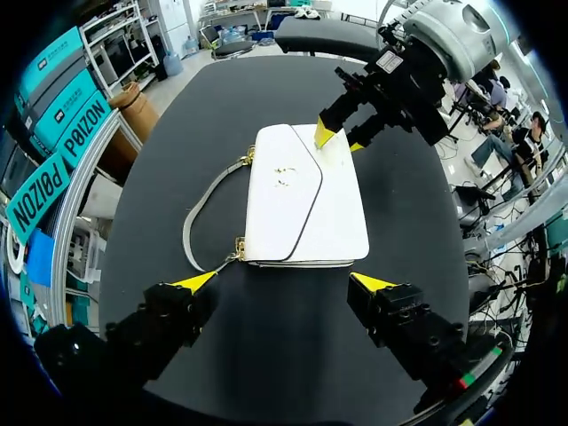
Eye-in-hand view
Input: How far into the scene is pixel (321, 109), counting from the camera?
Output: Around 13.9 in.
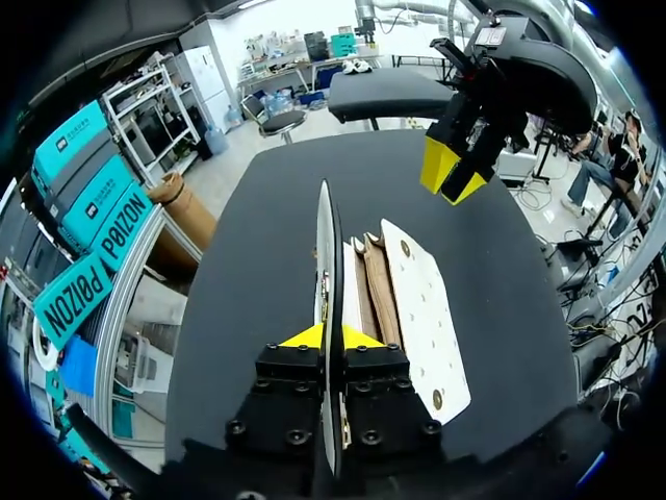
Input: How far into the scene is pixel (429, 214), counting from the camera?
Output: Around 14.8 in.
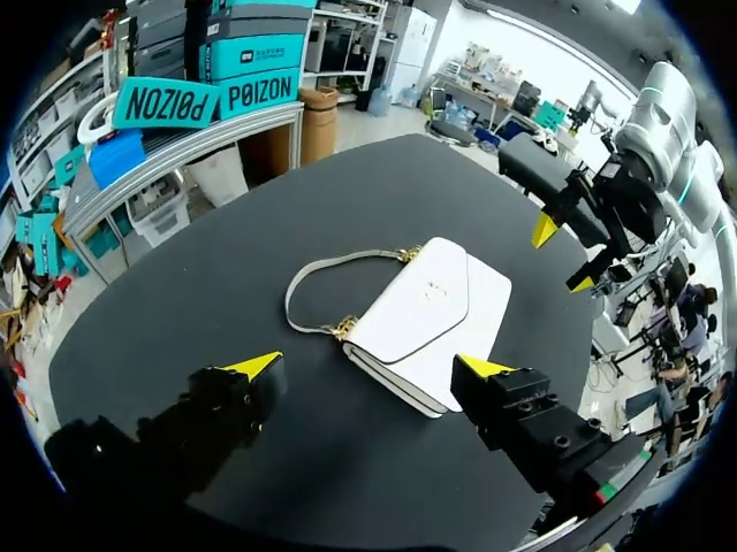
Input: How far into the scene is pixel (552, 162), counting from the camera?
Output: Around 42.9 in.
